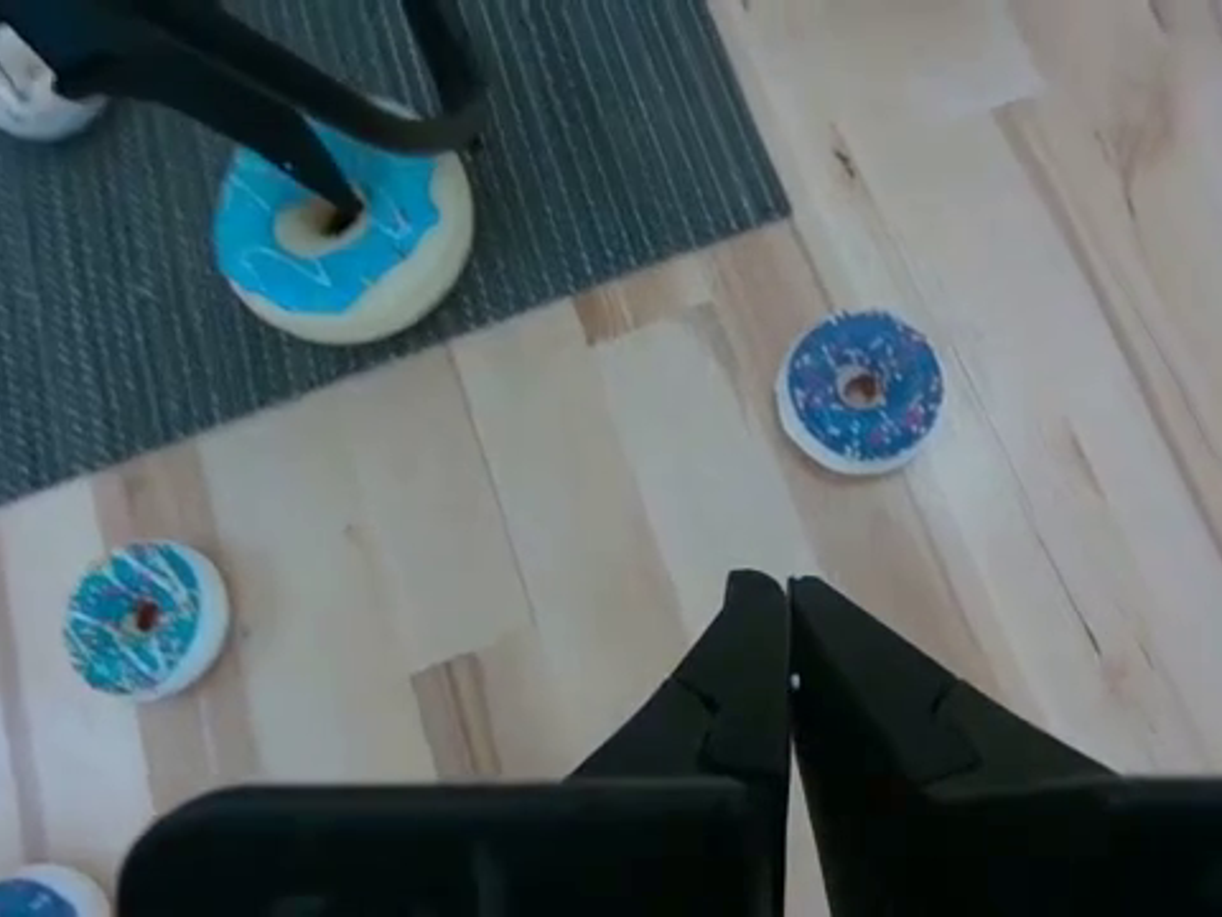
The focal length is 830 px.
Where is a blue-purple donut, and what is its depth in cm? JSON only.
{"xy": [864, 347], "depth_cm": 24.6}
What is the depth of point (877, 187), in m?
0.27
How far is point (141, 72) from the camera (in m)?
0.20
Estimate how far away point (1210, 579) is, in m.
0.24
